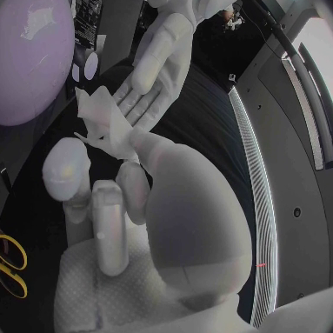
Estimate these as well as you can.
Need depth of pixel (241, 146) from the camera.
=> Pixel (241, 146) sits about 1.53 m away.
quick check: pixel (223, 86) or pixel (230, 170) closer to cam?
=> Looks like pixel (230, 170).
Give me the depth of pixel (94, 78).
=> Around 0.36 m.
